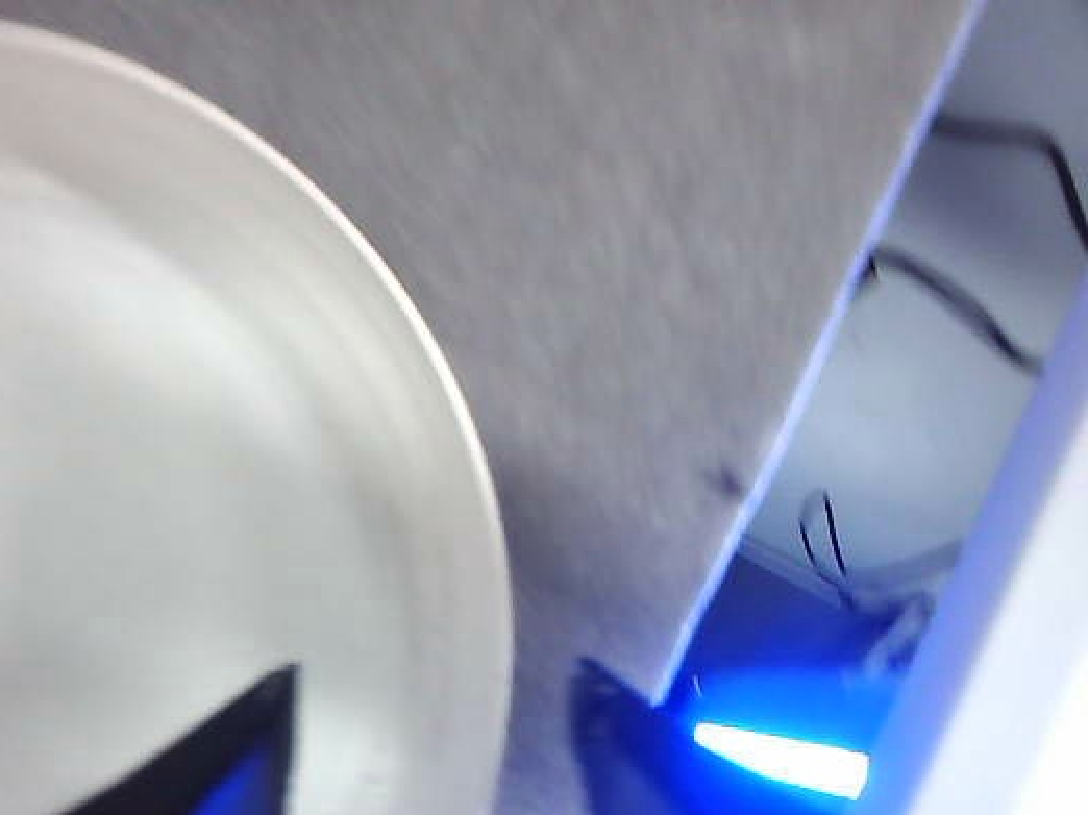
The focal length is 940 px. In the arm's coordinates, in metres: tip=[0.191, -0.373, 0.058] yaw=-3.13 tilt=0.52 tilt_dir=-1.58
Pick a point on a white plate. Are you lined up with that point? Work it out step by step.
White plate: pixel (117, 442)
Where the gripper would land: (435, 683)
Error right in the image ≈ -0.063 m
Error up in the image ≈ 0.048 m
Image right, in the arm's axes = (cos(yaw), sin(yaw)) = (cos(-3.13), sin(-3.13)) = (-1.000, -0.012)
Image up, in the arm's axes = (-sin(yaw), cos(yaw)) = (0.012, -1.000)
Move = error right × image right + error up × image up = -0.063 × (-1.000, -0.012) + 0.048 × (0.012, -1.000) = (0.064, -0.047) m
New position = tip + move = (0.191, -0.373) + (0.064, -0.047) = (0.255, -0.420) m
Distance to move = √(0.064² + (-0.047)²) = 0.079 m
Lined up (within 0.02 m)? 0.079 ≥ 0.02, so no
